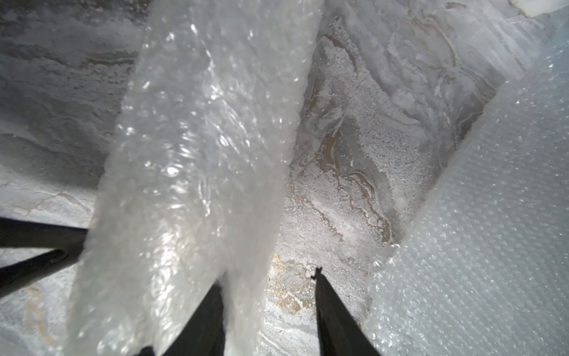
> Looking at this frame, how far are the fingertips from the bubble wrap at x=471, y=291?
A: 26.4 cm
B: 15.7 cm
A
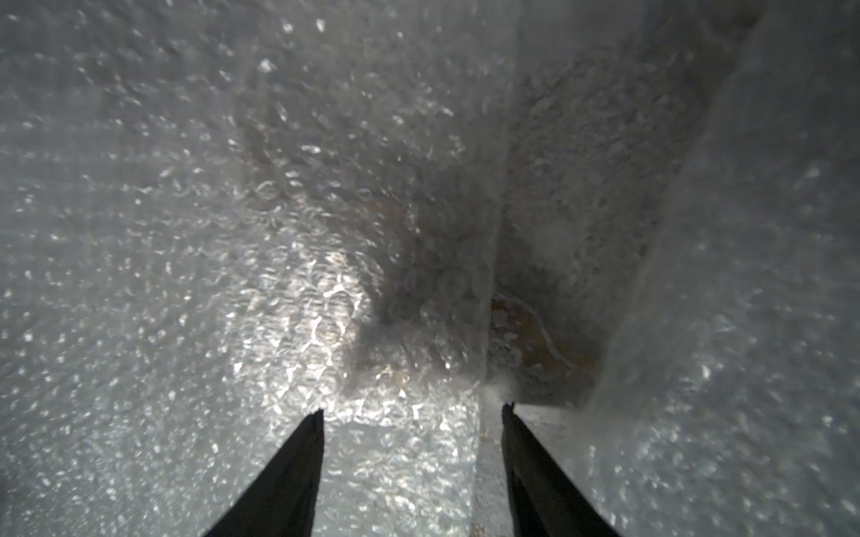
> Looking at this frame, how far are the fingertips from the bubble wrap at x=252, y=159?
A: 18.4 cm
B: 9.7 cm
B
